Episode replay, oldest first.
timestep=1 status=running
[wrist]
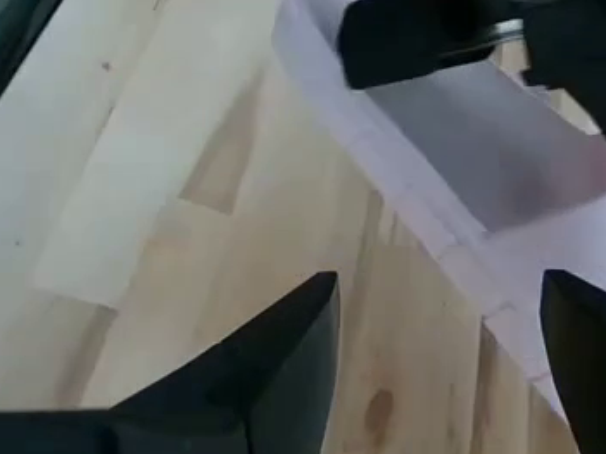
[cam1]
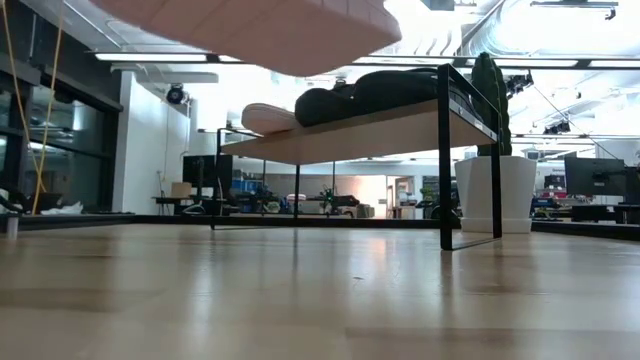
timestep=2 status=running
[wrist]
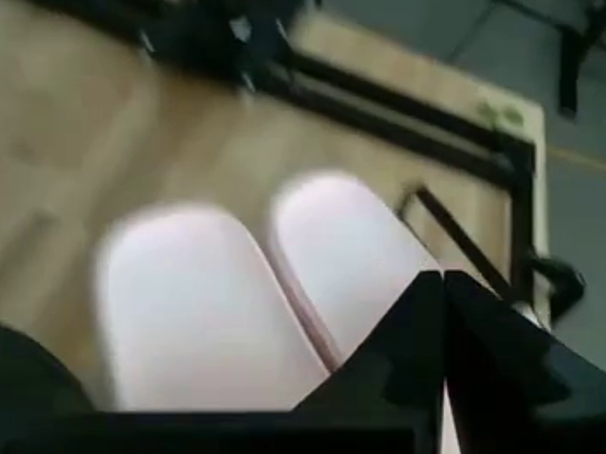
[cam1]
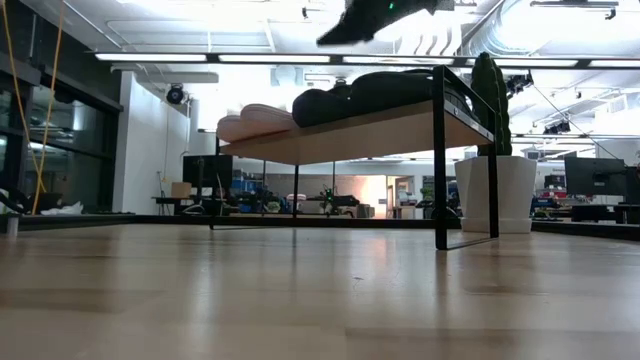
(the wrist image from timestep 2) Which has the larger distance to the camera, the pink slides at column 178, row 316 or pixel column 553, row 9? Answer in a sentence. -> Pixel column 553, row 9 is further away.
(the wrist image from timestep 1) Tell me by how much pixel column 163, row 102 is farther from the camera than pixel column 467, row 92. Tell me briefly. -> About 17.1 cm further away.
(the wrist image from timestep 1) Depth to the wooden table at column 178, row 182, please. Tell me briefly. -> Estimated at 33.8 cm.
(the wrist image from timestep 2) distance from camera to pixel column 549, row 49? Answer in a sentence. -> Its depth is about 256.7 cm.
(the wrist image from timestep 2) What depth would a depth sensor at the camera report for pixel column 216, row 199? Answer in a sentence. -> The depth is 51.9 cm.
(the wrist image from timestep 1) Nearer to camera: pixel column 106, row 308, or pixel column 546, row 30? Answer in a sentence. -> Pretty sure it's pixel column 546, row 30.
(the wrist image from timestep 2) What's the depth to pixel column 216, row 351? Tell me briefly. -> Somewhere near 24.9 cm.
